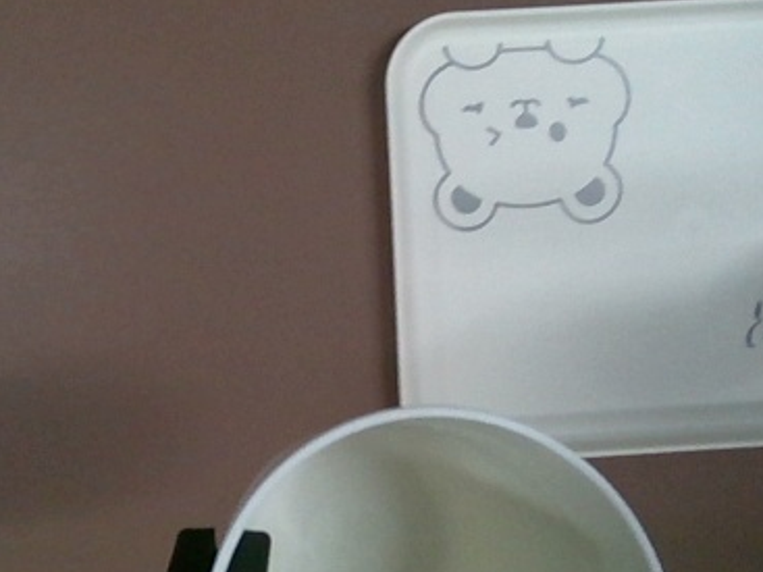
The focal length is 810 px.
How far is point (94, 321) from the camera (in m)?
0.408
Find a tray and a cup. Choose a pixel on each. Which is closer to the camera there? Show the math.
Tray: pixel (641, 188), depth ≈ 39.9 cm
Cup: pixel (456, 531), depth ≈ 19.8 cm
Comparison: 19.8 < 39.9
Answer: cup
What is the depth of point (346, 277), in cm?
40.6
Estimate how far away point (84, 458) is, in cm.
41.6
